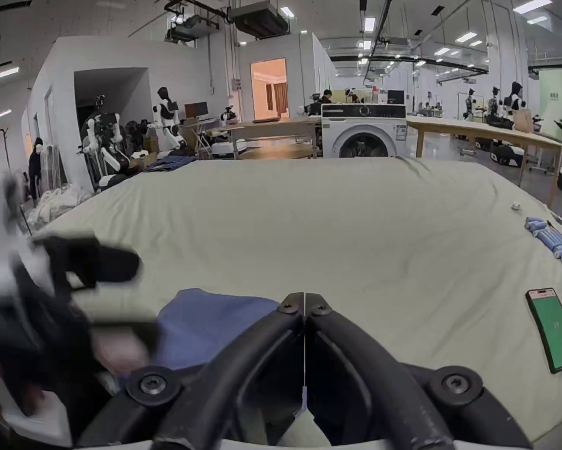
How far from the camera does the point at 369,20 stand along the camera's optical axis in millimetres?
4028

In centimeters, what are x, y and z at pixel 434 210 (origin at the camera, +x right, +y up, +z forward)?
(39.6, 2.8, 47.3)

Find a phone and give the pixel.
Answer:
[554,329]

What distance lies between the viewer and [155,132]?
4311mm

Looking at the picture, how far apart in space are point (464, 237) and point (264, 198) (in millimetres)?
543

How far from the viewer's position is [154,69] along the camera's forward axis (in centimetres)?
367.6

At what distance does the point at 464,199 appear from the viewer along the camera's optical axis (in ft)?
1.630

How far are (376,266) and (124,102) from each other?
6306 millimetres

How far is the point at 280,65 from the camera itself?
5305mm

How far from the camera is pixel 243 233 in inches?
19.33

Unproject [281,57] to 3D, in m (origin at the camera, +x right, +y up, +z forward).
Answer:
(-0.104, 4.771, 5.054)

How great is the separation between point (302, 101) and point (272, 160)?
18.168 feet

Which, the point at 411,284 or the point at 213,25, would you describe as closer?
the point at 411,284

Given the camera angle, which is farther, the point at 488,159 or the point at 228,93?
the point at 228,93

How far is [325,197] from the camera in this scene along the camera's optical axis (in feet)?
2.028

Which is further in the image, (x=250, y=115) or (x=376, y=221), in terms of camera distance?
(x=250, y=115)

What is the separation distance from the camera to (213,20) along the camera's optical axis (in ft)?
12.861

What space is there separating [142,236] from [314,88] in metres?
6.315
